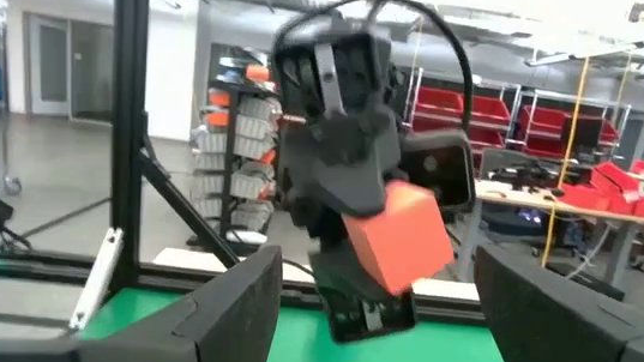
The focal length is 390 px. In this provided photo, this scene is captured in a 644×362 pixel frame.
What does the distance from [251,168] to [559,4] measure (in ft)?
11.792

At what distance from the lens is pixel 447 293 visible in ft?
2.395

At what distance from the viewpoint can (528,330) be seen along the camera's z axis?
7.8cm

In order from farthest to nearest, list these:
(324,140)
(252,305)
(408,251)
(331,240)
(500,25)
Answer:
1. (500,25)
2. (331,240)
3. (324,140)
4. (408,251)
5. (252,305)

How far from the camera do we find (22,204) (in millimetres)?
2965

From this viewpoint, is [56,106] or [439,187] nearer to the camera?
[439,187]

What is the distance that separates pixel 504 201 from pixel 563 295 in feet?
8.039

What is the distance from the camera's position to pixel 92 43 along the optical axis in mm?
4403

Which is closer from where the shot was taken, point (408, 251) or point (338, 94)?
point (408, 251)

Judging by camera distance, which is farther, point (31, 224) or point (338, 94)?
point (31, 224)

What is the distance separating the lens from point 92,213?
3000 millimetres

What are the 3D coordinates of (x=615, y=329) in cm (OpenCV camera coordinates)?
(4.7, 2.3, 5.8)

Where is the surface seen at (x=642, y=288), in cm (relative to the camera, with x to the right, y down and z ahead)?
(261.6, 87.5, 299.6)

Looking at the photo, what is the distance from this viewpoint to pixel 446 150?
23.6 centimetres

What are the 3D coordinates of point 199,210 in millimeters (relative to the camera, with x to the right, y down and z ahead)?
(-802, 195, 2589)

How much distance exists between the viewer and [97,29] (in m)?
4.402

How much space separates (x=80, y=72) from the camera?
443.5 centimetres

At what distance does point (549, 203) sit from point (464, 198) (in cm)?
245.4

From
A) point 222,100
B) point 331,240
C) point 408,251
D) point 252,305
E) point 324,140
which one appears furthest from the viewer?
point 222,100

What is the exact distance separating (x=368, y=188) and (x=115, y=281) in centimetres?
58.5

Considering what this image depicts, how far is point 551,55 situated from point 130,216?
196.86 inches

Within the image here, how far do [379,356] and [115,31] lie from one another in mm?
575

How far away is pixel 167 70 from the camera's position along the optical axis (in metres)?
4.585
